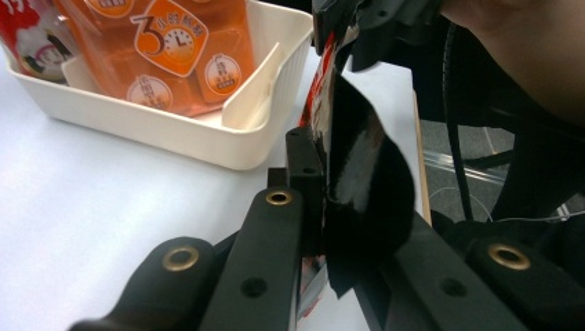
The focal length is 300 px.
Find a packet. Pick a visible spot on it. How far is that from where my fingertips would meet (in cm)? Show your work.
Where the fingertips would meet: at (305, 152), depth: about 10.8 cm
Packet: at (164, 48), depth: about 24.1 cm
Ahead = object depth - fingertip depth = 24.1 - 10.8 = 13.3 cm
Right of the fingertips: about -10.8 cm
Down from the fingertips: about -9.0 cm
Total distance = sqrt(ahead^2 + right^2 + down^2) = sqrt(13.3^2 + (-10.8)^2 + (-9.0)^2) = 19.4 cm
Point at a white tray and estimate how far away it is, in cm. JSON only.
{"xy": [228, 137], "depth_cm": 21.4}
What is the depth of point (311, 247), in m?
0.09
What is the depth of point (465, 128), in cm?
147.9
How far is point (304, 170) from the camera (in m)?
0.09
